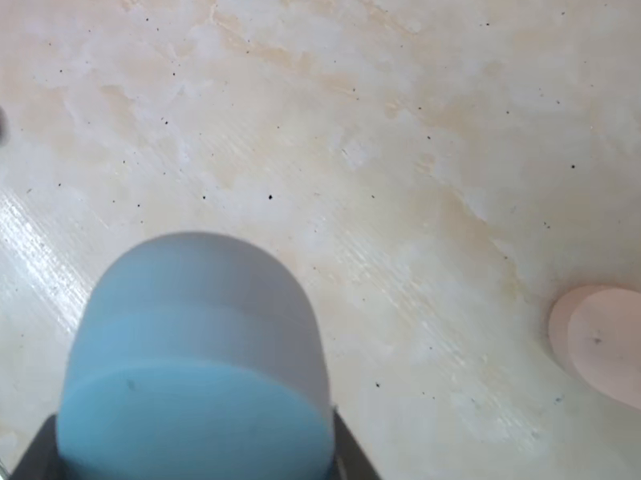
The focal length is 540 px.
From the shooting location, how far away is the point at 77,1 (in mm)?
268

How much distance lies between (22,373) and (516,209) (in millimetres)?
257

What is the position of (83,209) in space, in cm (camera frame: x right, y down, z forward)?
(-12.6, -1.4, 27.1)

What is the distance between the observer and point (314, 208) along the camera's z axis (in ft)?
0.905

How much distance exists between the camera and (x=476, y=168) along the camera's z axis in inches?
10.96

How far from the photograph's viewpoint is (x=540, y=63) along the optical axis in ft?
0.914

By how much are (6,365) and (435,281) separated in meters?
0.222

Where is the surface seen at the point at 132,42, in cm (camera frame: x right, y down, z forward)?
(-10.1, -10.0, 27.0)

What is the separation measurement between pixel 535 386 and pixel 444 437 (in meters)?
0.044

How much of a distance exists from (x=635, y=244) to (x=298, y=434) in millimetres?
242

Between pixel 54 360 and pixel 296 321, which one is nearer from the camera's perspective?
pixel 296 321

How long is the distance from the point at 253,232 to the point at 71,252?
3.86 inches

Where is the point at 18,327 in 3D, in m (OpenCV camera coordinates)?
(-0.161, 0.046, 0.271)

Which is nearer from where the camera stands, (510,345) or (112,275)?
(112,275)

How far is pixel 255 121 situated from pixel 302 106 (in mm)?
25

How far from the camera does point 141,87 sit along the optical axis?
271mm

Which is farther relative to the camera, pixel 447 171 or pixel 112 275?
pixel 447 171

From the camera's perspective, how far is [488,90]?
278 mm

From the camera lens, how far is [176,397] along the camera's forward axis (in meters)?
0.076

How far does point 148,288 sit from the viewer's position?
8.1cm

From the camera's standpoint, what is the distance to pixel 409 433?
0.918ft
